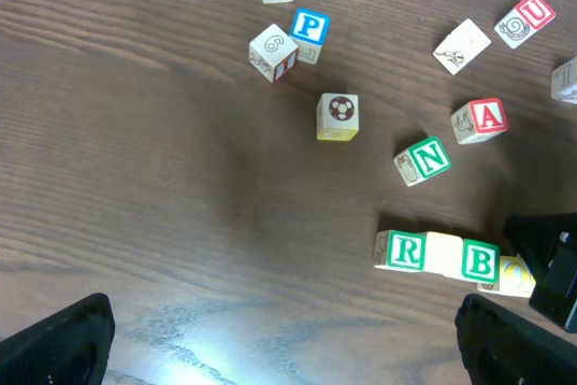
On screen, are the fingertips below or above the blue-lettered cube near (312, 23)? below
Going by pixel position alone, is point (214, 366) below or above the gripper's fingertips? below
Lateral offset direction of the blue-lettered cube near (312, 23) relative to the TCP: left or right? right
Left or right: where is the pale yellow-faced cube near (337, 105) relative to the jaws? right
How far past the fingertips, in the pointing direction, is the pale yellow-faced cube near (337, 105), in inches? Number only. 8.4
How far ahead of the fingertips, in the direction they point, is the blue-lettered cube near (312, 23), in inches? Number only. 10.2
